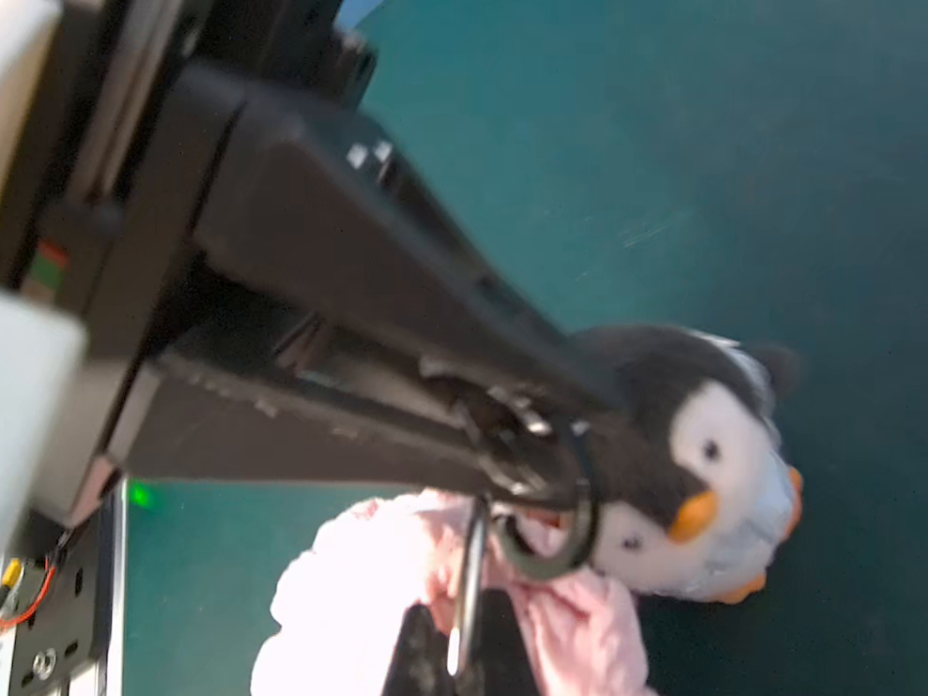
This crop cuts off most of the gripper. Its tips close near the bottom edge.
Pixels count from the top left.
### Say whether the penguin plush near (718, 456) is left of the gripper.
no

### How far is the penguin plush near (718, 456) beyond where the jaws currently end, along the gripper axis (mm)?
40 mm

